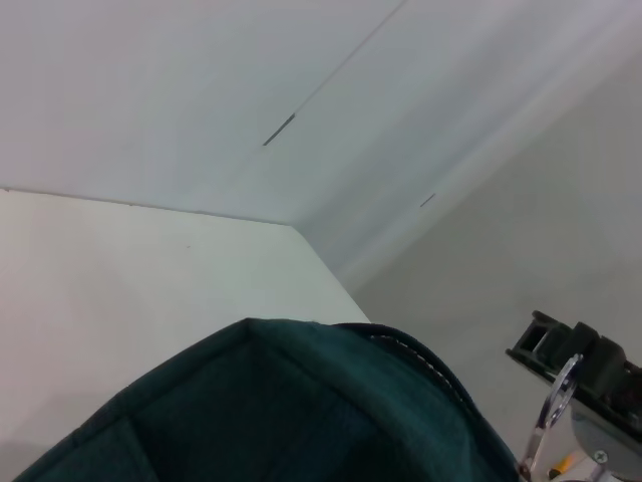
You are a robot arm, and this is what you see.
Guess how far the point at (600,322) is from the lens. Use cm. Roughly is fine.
152 cm
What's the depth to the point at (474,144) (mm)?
1147 mm
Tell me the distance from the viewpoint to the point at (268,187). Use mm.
703 mm
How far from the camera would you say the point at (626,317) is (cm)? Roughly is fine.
151 cm
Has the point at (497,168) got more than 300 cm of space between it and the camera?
No
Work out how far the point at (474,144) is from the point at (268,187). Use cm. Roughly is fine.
58 cm
